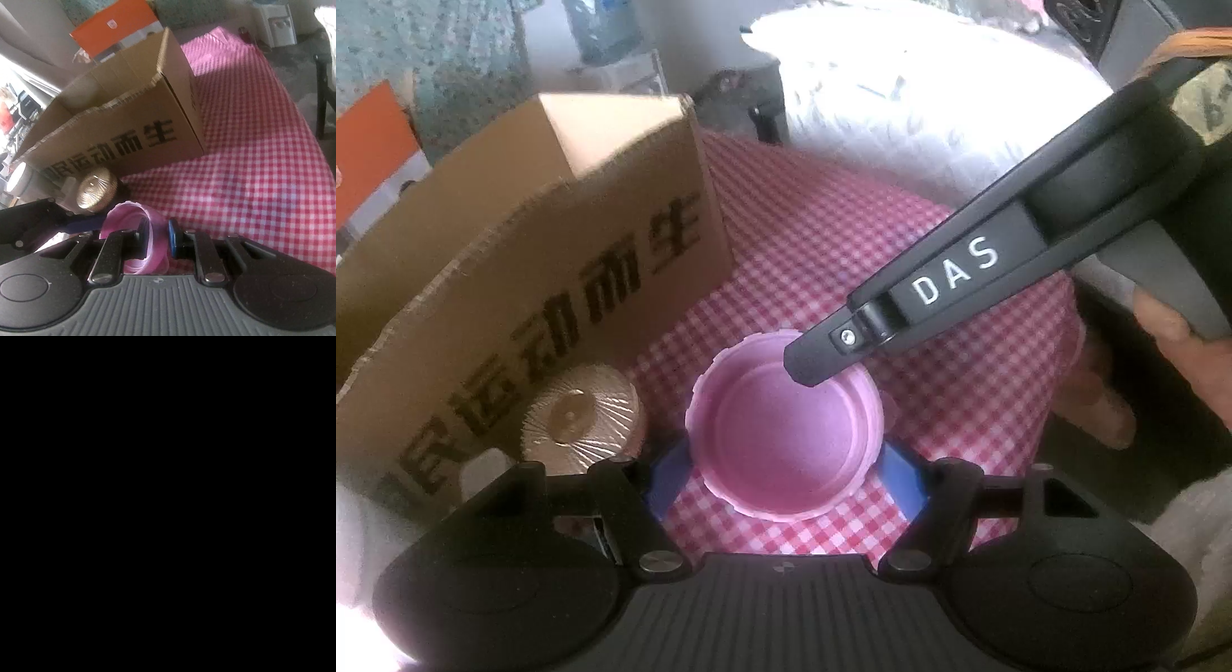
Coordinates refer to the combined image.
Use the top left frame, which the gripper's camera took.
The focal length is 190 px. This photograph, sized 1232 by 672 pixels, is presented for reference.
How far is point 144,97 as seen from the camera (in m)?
0.16

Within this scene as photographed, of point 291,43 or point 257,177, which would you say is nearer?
point 257,177

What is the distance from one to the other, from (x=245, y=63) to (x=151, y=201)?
28.6cm

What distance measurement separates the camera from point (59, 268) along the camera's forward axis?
0.05 m

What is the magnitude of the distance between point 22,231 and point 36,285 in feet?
0.40

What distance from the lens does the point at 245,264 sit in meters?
0.06

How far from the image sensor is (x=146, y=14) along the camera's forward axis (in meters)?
0.73

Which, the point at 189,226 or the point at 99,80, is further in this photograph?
the point at 99,80

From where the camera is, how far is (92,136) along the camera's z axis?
20.0 centimetres

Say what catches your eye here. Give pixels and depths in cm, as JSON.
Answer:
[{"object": "box", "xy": [118, 103], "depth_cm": 16.4}]

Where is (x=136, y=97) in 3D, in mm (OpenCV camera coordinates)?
(-27, -62, 160)

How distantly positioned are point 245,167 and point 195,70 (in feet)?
0.87

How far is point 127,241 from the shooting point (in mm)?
89

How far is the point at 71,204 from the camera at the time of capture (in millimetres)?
227

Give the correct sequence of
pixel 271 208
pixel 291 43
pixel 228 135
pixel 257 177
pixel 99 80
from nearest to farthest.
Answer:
pixel 271 208, pixel 257 177, pixel 228 135, pixel 99 80, pixel 291 43

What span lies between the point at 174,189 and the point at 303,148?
15.1 centimetres

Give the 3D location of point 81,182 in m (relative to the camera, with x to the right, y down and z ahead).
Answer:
(-0.115, 0.019, 0.239)

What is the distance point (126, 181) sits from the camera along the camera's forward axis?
26.0 cm
